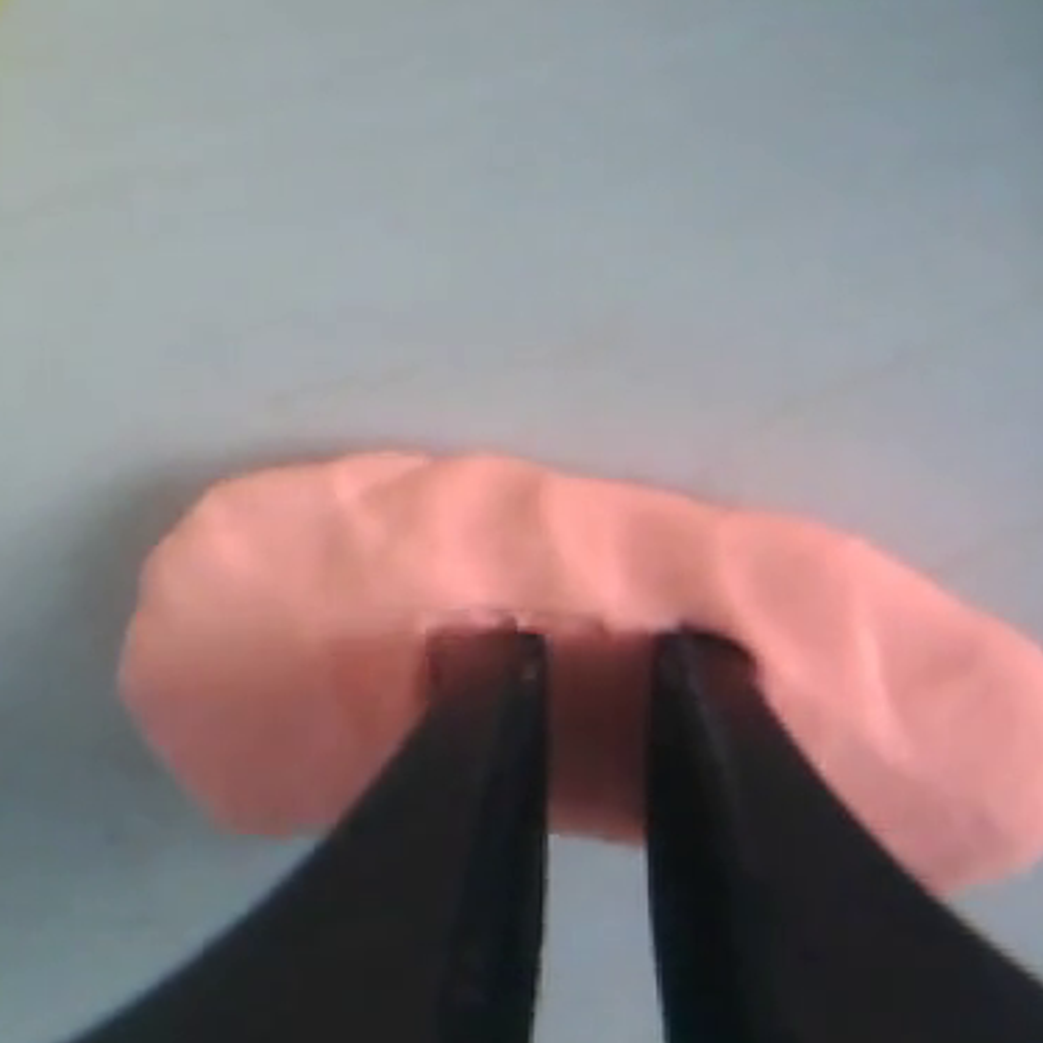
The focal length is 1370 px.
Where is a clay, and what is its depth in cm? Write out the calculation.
Pixel: (298, 602)
Edge pixels: (591, 832), (619, 485)
Span in pixels = sqrt((619 - 591)**2 + (832 - 485)**2) = 348 px
Physical span ~ 3.0 cm
Distance from the camera = focal length * physical span / span in pixels = 1370 * 3.0 / 348 = 11.8 cm
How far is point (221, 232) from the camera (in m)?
0.127
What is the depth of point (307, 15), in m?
0.119
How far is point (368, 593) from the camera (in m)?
0.117
